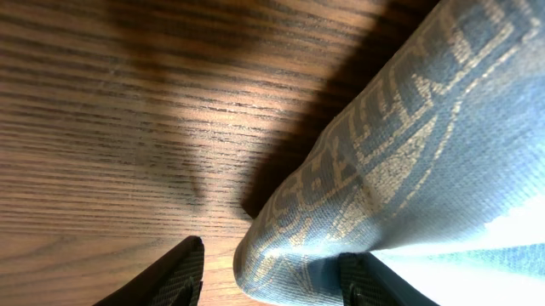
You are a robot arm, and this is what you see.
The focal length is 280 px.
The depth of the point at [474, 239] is 0.083 m.
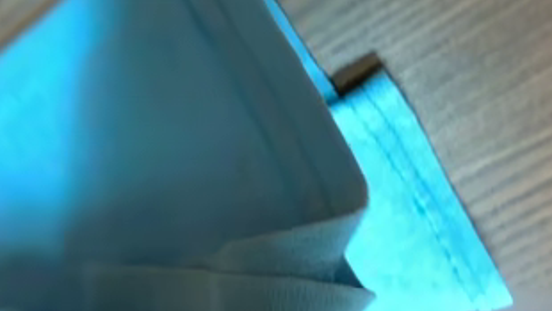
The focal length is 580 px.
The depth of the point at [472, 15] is 0.183 m.
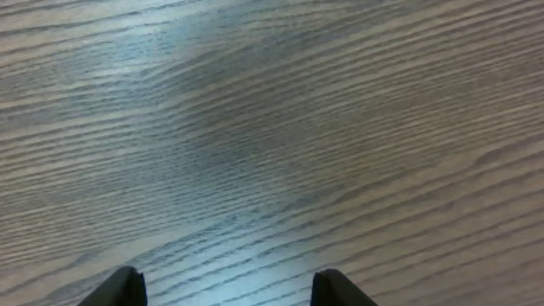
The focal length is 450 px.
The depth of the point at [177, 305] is 0.267 m.
